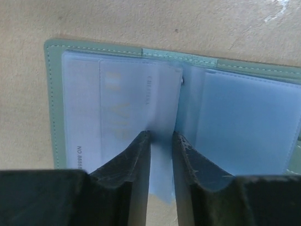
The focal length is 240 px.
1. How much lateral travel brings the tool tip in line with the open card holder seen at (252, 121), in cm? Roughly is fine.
right by 5
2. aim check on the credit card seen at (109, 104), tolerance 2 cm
no
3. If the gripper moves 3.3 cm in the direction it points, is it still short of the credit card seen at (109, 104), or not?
no
